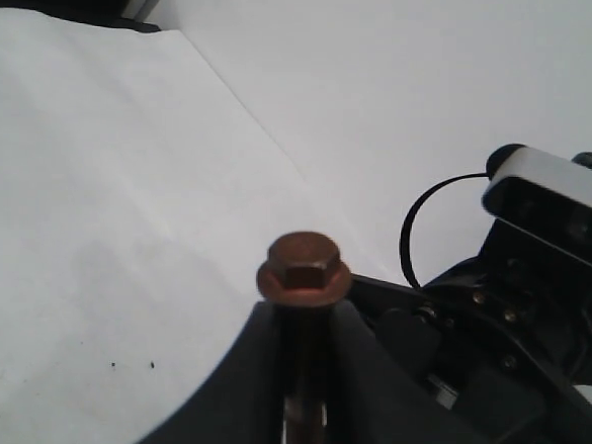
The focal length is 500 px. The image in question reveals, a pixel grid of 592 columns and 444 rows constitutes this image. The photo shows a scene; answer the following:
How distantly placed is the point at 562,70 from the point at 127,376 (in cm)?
60.7

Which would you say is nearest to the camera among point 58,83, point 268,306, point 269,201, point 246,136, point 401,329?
point 268,306

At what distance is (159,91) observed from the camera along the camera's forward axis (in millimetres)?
624

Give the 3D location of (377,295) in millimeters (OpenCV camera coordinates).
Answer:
(33, 30, 204)

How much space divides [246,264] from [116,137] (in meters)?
0.183

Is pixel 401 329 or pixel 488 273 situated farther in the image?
pixel 488 273

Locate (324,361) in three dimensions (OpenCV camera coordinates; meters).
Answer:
(0.006, 0.028, 0.102)

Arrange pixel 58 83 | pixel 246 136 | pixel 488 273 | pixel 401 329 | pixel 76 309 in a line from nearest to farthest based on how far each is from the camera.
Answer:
1. pixel 401 329
2. pixel 488 273
3. pixel 76 309
4. pixel 58 83
5. pixel 246 136

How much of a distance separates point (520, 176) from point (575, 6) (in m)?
0.536

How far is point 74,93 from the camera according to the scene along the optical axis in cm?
49.5

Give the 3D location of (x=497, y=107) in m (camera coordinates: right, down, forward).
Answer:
(0.268, -0.153, 0.664)

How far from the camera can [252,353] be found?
9.1cm

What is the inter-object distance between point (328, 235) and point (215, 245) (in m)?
0.247

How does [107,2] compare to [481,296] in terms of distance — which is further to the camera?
[107,2]

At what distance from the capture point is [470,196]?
710 mm

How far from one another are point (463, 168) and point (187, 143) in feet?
1.253

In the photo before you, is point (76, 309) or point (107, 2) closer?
point (76, 309)

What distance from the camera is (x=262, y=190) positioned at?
0.653 metres

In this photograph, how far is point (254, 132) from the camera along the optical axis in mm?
758

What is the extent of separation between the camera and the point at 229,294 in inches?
18.35

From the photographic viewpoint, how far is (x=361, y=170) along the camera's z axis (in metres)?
0.757

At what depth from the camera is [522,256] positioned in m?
0.217
